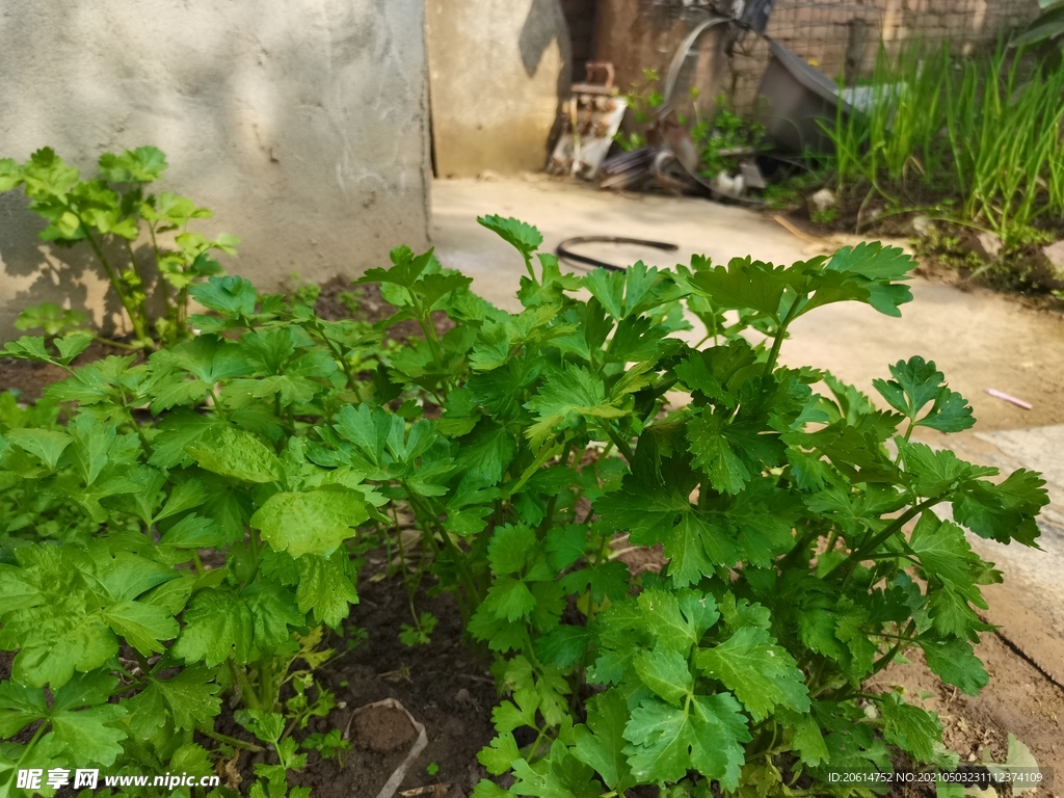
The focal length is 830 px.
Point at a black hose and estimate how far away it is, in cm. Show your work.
Position in the image: (606, 239)
Edge pixels: (555, 251), (676, 246)
Span in pixels = √((676 − 555)² + (251 − 246)²) = 121 px
Real span ≈ 23.7 cm
Distance = focal length × real span ÷ span in pixels = 830 × 23.7 ÷ 121 = 162.6 cm
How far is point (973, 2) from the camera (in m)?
2.446
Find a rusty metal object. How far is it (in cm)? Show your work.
Position in the image: (588, 125)
Edge pixels: (572, 174), (610, 63)
Span in pixels = √((610 − 572)² + (174 − 63)²) = 117 px
Real span ≈ 33.6 cm
Distance = focal length × real span ÷ span in pixels = 830 × 33.6 ÷ 117 = 238.4 cm
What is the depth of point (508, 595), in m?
0.576
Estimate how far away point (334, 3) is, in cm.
116.2
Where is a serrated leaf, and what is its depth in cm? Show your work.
Position in the image: (688, 740)
Edge pixels: (626, 746), (749, 738)
Span in pixels = √((749 − 626)² + (746 − 738)²) = 123 px
Real span ≈ 7.3 cm
Distance = focal length × real span ÷ span in pixels = 830 × 7.3 ÷ 123 = 49.3 cm
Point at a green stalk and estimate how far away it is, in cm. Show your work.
Position in the image: (118, 289)
Edge pixels: (79, 217), (150, 345)
Span in pixels = √((150 − 79)² + (345 − 217)²) = 146 px
Real span ≈ 18.8 cm
Distance = focal length × real span ÷ span in pixels = 830 × 18.8 ÷ 146 = 106.9 cm
